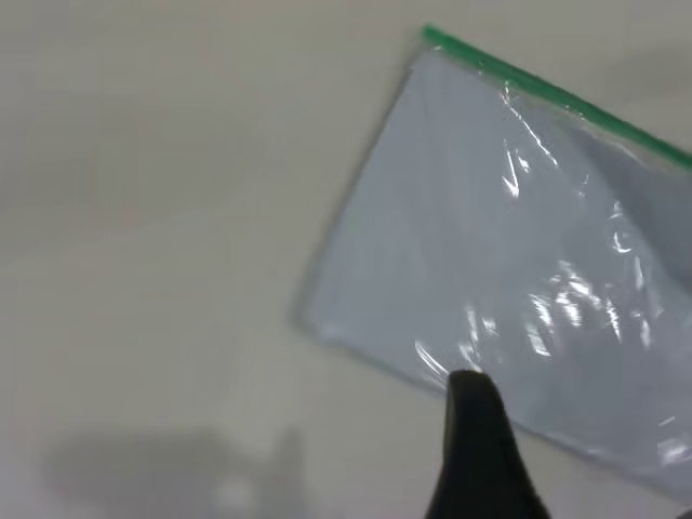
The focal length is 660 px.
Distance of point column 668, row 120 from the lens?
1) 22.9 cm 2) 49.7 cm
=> 2
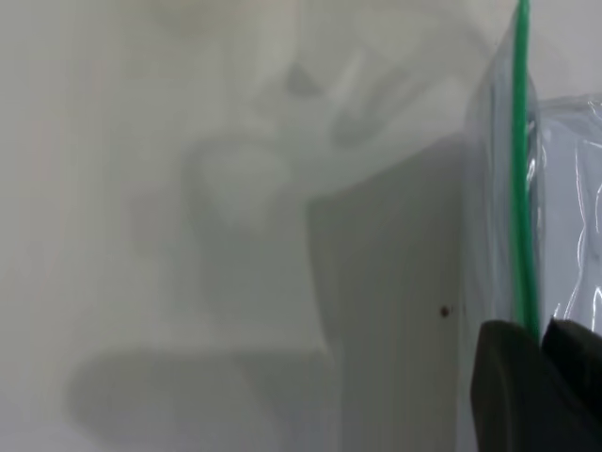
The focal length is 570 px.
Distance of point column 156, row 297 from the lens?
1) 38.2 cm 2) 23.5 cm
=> 2
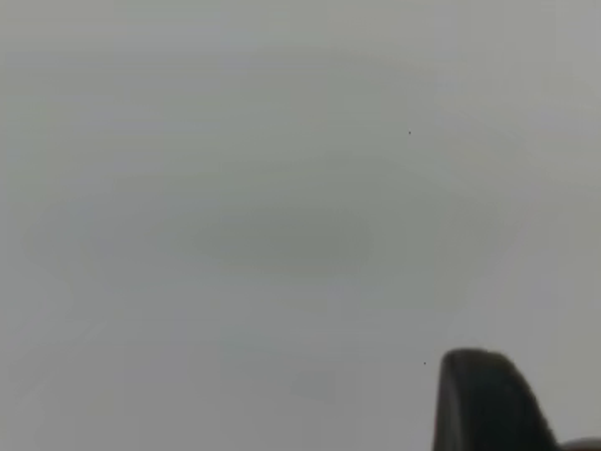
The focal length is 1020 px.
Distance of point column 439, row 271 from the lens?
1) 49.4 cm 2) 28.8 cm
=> 1
